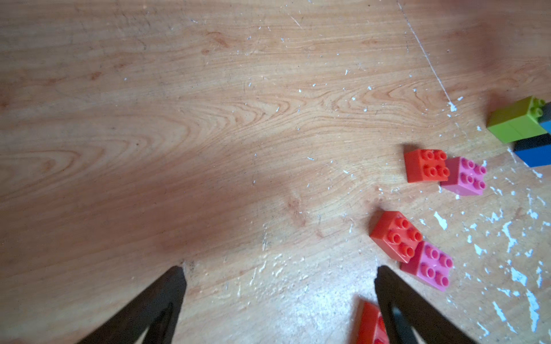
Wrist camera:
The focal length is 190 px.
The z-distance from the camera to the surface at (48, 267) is 5.4 in.
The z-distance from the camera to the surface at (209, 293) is 6.0 in.
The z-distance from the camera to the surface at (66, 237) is 5.6 in.
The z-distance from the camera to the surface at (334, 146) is 7.9 in.
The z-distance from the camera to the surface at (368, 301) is 7.0 in.
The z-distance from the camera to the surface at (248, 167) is 7.0 in.
